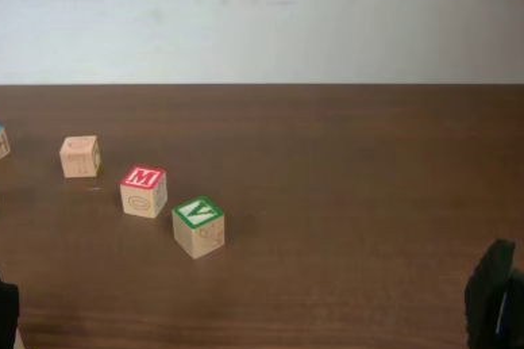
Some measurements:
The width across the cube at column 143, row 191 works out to 3.8 centimeters.
